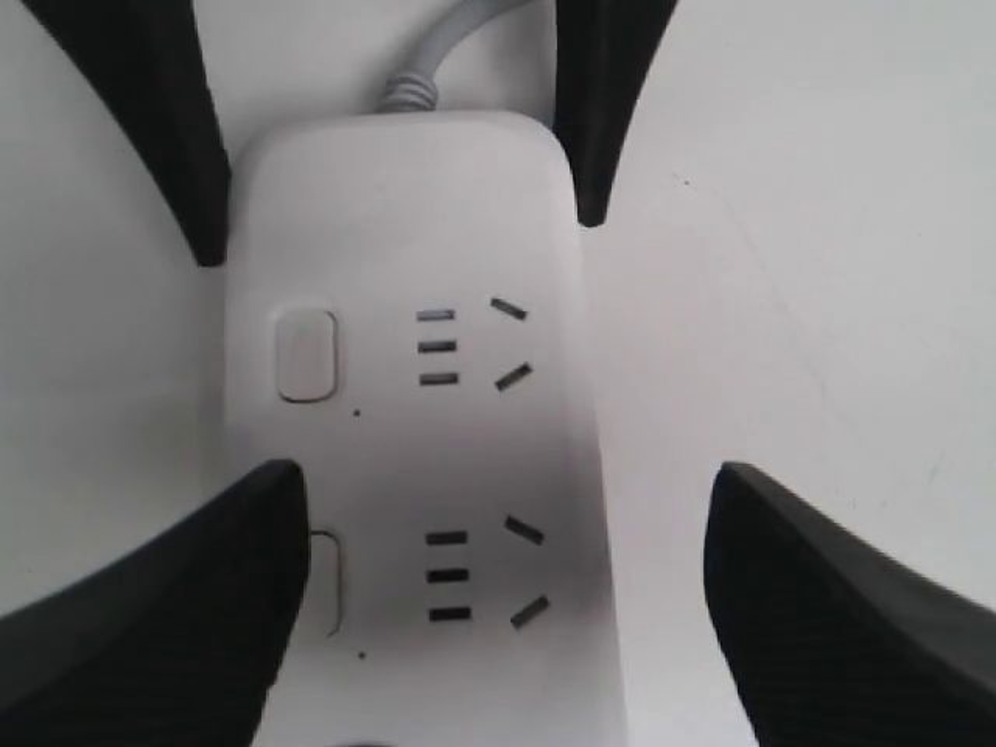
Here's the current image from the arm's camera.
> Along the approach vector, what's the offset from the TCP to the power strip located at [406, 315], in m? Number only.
0.041
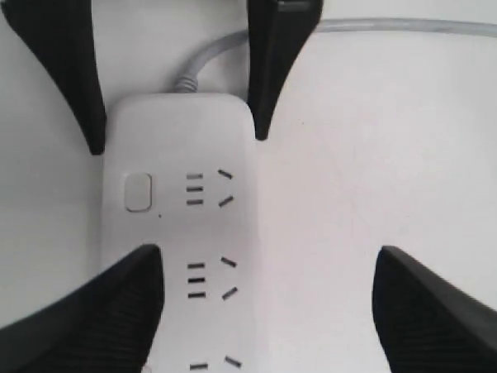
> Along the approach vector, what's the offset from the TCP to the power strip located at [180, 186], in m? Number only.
0.076
